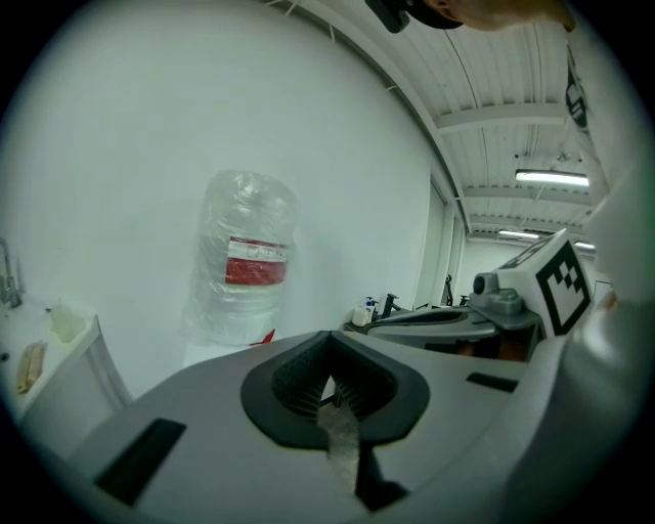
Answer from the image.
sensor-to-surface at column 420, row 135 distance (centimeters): 129.4
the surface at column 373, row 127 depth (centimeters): 83.6
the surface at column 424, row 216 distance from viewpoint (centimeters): 143.8
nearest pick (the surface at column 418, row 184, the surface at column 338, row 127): surface at column 338, row 127
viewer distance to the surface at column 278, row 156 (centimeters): 53.3
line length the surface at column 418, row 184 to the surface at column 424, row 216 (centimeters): 33.9
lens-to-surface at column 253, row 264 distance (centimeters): 30.8
